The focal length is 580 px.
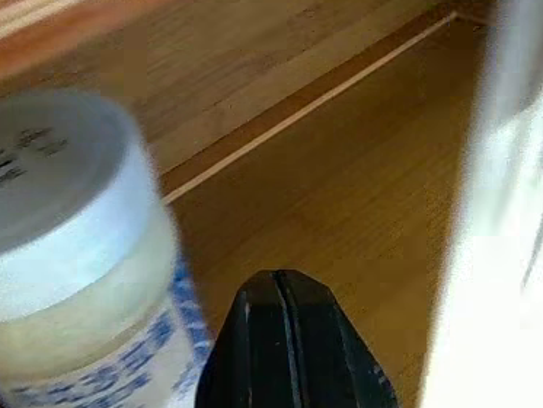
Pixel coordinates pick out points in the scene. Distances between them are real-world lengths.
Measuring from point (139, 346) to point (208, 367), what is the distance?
6.0cm

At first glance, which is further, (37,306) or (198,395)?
(37,306)

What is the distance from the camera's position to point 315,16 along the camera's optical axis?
31.7cm

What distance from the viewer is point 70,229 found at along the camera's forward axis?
112 millimetres

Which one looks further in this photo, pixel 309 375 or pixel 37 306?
pixel 37 306

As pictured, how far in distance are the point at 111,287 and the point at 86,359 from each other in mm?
18

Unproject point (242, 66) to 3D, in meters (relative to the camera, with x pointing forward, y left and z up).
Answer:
(0.294, 0.015, 0.068)

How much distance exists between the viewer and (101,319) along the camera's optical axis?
0.13 m

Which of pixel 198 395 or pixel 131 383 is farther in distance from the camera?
pixel 131 383

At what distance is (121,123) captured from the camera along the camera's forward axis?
0.426 feet

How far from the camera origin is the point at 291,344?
80mm

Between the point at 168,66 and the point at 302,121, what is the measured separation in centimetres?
8.4

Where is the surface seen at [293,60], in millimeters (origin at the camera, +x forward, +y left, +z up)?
(318, -11, 76)

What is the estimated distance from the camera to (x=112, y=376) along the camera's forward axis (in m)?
0.14

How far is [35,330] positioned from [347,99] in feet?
0.79

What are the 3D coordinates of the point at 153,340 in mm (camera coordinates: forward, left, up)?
(141, 30, -35)

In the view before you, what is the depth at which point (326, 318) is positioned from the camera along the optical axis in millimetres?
86

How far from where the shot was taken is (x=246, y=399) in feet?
0.23

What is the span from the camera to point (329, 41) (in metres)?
0.33

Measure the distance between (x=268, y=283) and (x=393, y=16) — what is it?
30.0 cm

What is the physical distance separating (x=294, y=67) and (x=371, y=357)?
25.9 centimetres
